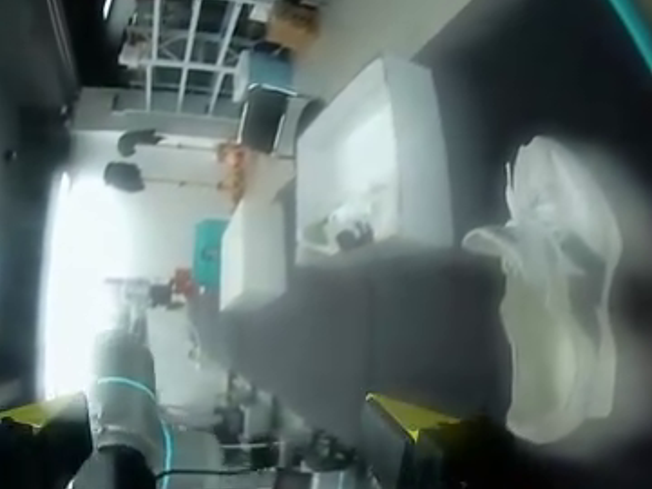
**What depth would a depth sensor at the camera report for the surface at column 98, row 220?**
About 3.97 m from the camera.

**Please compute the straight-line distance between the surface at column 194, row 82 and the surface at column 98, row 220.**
Best guess: 2.17 m.

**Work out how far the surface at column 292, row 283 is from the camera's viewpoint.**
It's roughly 1.11 m from the lens.

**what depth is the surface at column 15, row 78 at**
It's about 2.87 m away.

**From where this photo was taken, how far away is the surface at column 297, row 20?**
I'd estimate 2.90 m.

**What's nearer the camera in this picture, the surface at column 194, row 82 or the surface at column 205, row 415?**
I'd say the surface at column 205, row 415.

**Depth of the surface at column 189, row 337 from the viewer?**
4.06 m or so.

